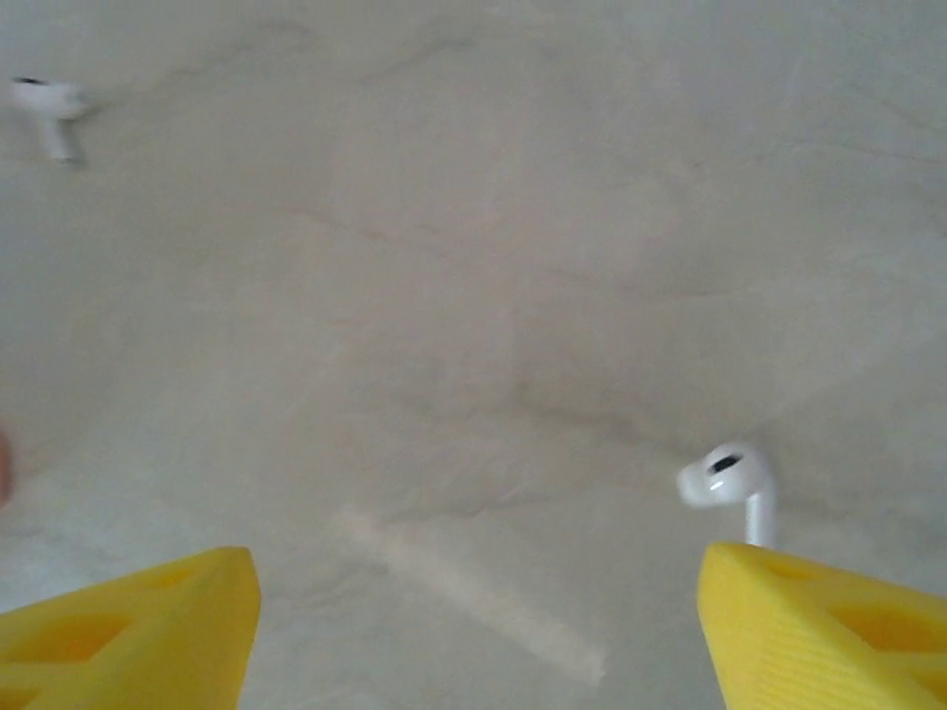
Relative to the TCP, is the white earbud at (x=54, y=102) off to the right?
no
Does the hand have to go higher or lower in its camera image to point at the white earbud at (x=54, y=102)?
up
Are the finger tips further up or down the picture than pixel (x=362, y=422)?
down
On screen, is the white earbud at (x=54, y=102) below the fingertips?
no
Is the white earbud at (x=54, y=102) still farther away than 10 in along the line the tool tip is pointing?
no
